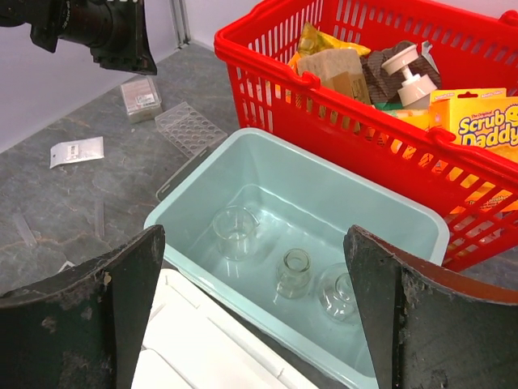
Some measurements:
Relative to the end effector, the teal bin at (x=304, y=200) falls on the right.
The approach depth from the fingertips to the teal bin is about 20.8 centimeters.
